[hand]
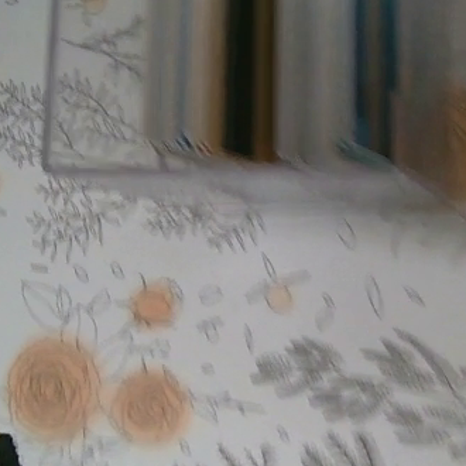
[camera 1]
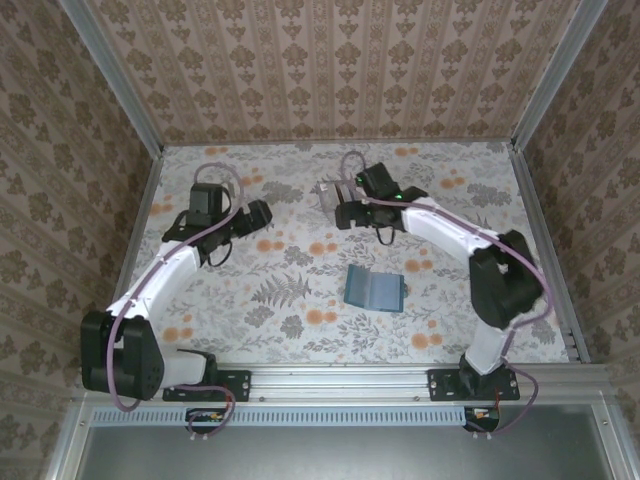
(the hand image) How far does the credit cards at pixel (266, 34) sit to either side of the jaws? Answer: 0.5 cm left
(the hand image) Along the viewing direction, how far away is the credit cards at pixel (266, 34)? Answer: 15.3 cm
